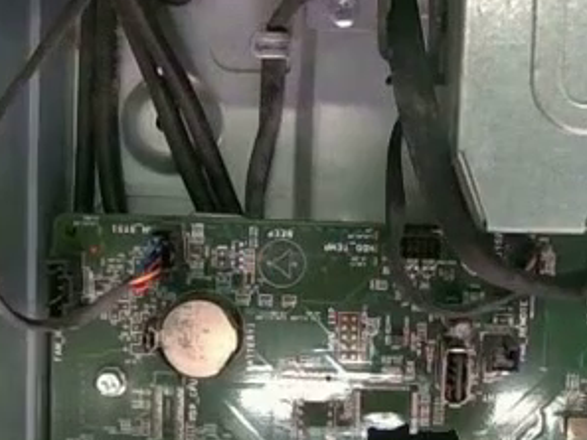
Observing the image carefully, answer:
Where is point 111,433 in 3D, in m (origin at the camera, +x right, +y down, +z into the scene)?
(-0.048, 0.056, 0.218)

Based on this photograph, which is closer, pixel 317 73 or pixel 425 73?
pixel 425 73

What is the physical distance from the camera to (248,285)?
210 mm

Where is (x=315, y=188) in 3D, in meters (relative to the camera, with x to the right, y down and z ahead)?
(0.006, -0.009, 0.220)

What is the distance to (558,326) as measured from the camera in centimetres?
20.4

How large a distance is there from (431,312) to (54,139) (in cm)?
11.0

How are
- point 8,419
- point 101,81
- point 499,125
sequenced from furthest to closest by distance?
point 101,81
point 8,419
point 499,125

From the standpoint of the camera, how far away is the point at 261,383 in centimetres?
21.2

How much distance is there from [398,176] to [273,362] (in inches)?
2.33

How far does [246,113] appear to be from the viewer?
22.1cm

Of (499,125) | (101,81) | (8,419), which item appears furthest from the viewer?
(101,81)

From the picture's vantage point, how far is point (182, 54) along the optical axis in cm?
22.0

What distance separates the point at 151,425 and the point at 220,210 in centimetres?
6.0

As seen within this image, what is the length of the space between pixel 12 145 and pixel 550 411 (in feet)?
0.502

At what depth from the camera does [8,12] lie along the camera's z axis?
0.186 metres

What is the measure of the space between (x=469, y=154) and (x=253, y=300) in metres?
0.103

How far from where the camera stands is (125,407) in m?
0.216

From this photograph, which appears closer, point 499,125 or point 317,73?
point 499,125

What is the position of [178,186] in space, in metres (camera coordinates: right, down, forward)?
(-0.032, -0.010, 0.224)

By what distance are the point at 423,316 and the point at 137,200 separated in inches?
3.42

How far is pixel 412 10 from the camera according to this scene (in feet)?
0.443

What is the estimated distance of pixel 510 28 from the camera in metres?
0.116
